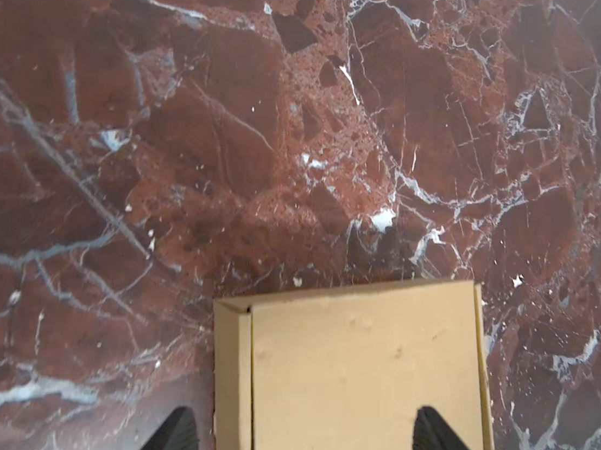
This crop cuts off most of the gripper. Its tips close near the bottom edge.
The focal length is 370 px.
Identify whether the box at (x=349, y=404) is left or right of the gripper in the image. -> right
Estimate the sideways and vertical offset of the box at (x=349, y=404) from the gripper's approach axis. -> 2.3 cm right and 6.5 cm down
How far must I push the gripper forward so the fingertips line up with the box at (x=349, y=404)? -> 5.8 cm
